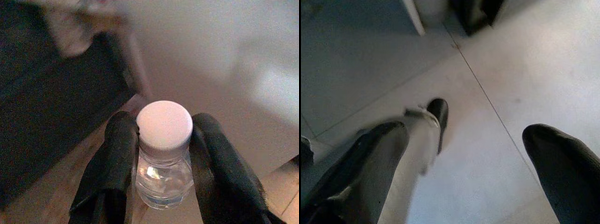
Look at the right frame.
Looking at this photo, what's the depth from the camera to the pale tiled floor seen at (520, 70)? Approximately 23.8 inches.
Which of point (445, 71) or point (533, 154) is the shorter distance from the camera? Point (533, 154) is nearer the lens.
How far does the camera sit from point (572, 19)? It's roughly 23.6 inches from the lens.
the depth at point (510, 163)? 24.3 inches from the camera.
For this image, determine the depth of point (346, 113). Around 25.1 inches.
